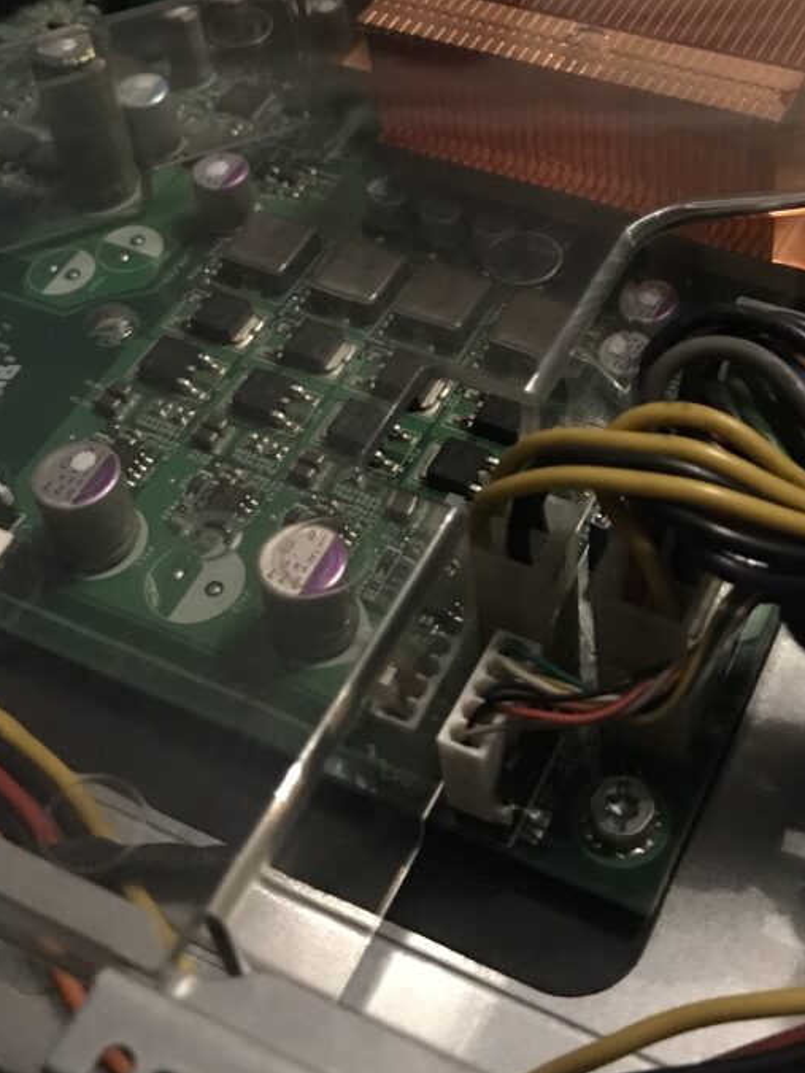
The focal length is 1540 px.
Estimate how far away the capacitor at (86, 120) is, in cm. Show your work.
Opposite edges: (59, 30), (108, 210)
Actual size ≈ 2.7 cm
Size in pixels = √((108 - 59)² + (210 - 30)²) = 187 px
Distance from the camera = focal length × actual size / size in pixels = 1540 × 2.7 / 187 = 22.2 cm
